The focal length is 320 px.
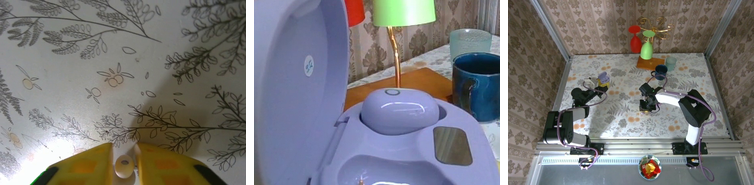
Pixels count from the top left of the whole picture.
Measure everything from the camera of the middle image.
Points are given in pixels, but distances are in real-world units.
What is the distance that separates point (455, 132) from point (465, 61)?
43.8 cm

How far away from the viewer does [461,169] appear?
0.076m

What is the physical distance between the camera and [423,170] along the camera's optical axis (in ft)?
0.256

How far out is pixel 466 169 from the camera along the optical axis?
76 mm

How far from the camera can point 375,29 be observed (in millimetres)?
655

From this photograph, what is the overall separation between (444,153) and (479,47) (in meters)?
0.493

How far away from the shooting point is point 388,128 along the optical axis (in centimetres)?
9.3

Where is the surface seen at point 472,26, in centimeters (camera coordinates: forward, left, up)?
(90.0, -28.5, 19.6)

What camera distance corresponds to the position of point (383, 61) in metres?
0.698

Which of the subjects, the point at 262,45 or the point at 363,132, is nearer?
the point at 262,45

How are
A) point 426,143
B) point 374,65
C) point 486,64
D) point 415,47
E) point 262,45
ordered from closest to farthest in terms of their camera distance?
point 262,45
point 426,143
point 486,64
point 374,65
point 415,47

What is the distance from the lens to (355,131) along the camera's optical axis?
0.303 ft

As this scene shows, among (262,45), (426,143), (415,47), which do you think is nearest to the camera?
(262,45)

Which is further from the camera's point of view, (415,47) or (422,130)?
(415,47)

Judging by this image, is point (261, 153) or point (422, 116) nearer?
point (261, 153)

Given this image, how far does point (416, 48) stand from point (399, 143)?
690mm

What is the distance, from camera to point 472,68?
20.24 inches

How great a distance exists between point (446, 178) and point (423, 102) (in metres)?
0.028

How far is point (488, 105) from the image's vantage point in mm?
463

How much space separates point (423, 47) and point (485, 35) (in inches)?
9.30

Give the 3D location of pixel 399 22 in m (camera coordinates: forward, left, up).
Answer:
(0.381, -0.028, 0.085)

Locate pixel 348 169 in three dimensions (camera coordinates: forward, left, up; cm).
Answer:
(7.9, 0.7, -1.9)

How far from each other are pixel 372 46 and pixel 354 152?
1.938 ft
